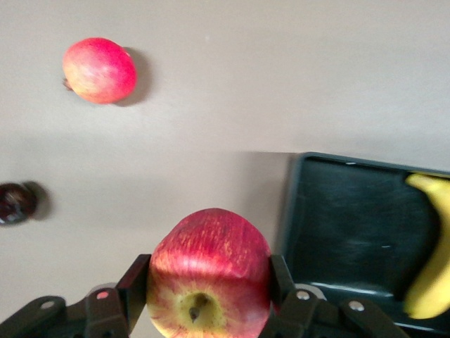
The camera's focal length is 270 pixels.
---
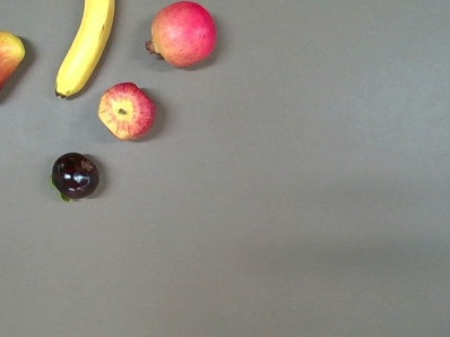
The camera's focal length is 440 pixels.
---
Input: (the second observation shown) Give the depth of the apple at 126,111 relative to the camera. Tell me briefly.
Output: Around 524 mm.
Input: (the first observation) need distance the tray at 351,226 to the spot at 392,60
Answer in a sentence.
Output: My estimate is 215 mm.
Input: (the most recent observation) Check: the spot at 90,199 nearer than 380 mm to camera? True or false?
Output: False.
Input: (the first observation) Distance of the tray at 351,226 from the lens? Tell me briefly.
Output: Estimated at 366 mm.
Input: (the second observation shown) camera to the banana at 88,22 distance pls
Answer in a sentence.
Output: The banana at 88,22 sits about 542 mm away.
